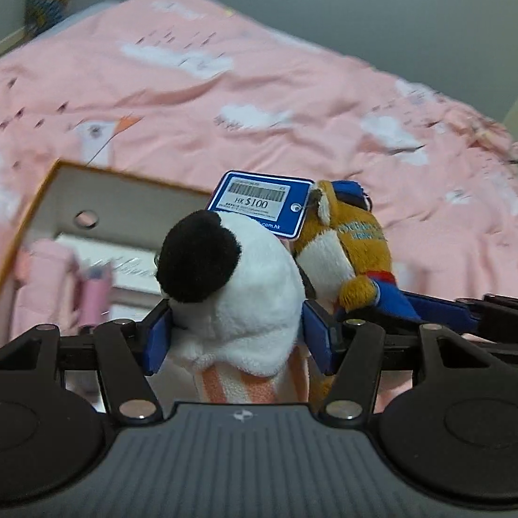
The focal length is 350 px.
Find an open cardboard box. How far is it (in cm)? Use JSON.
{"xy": [5, 266], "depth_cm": 19.1}
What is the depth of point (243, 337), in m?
0.126
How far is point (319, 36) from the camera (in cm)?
167.3
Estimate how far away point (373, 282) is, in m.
0.153
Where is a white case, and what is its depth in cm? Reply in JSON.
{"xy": [128, 266], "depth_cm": 33.1}
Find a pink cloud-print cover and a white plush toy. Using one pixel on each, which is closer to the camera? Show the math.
Pink cloud-print cover: at (288, 106), depth ≈ 61.0 cm
White plush toy: at (241, 295), depth ≈ 12.5 cm
Comparison: 12.5 < 61.0
Closer: white plush toy
